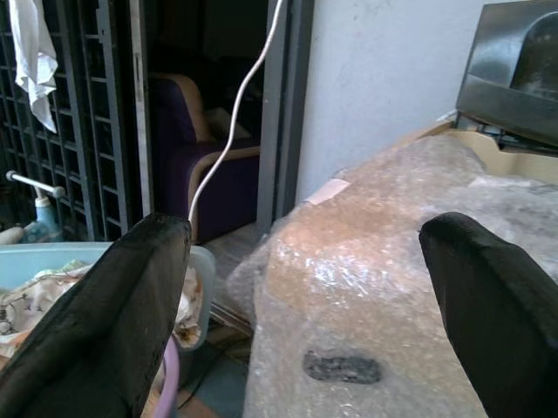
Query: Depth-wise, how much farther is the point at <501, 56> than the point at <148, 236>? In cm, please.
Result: Roughly 40.4 cm.
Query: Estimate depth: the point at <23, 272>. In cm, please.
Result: Looks like 55.3 cm.
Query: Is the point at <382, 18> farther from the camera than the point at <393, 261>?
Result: yes
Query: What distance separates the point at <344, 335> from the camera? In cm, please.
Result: Roughly 25.8 cm.
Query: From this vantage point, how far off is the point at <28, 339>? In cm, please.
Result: The depth is 6.0 cm.
